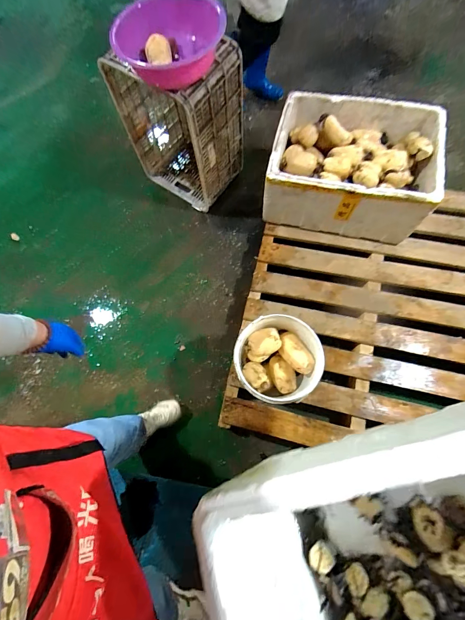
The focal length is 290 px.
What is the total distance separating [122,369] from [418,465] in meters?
1.22

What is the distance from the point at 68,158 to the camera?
1.89 metres

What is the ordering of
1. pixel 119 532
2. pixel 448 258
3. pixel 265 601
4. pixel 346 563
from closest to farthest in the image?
pixel 265 601
pixel 346 563
pixel 119 532
pixel 448 258

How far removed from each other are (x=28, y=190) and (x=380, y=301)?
2.00 metres

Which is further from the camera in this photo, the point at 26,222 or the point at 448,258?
the point at 26,222

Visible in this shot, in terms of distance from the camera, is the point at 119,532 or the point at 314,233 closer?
the point at 119,532

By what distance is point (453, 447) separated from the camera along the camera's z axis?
269 millimetres

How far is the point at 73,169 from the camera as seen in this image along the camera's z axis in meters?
1.76

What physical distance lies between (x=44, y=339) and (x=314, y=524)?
0.60 metres

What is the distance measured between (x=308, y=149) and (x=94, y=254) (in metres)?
1.16

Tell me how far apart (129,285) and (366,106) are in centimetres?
130.0

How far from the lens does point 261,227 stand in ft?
4.61

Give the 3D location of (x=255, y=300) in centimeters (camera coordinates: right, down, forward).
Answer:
(9.4, -4.3, 121.7)

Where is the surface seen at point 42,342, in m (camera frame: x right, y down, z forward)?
(-0.357, 0.061, 0.530)

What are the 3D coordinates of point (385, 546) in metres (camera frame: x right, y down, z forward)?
(0.246, 0.383, 0.487)

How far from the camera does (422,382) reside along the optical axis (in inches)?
43.22

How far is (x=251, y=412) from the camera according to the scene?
3.571ft

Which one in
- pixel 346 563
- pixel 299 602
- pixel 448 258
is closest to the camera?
pixel 299 602

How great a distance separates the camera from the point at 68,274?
1427 mm

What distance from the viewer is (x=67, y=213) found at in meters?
1.59

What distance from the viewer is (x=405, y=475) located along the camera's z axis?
0.910ft

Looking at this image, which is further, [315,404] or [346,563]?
[315,404]

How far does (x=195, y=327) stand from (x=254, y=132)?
135.7 centimetres
